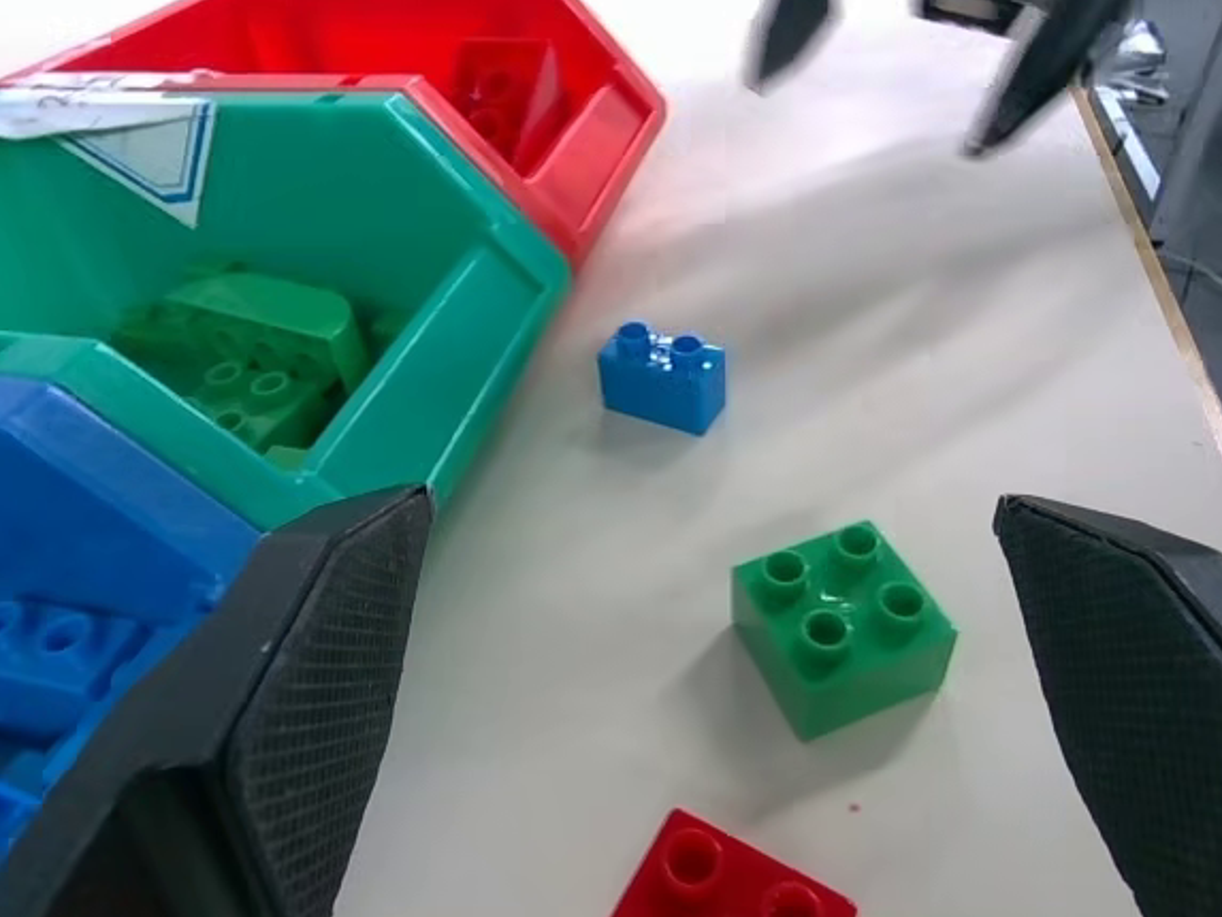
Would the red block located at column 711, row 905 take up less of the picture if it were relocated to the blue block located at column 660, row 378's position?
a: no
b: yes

b

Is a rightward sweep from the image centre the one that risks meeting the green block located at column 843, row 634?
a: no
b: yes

b

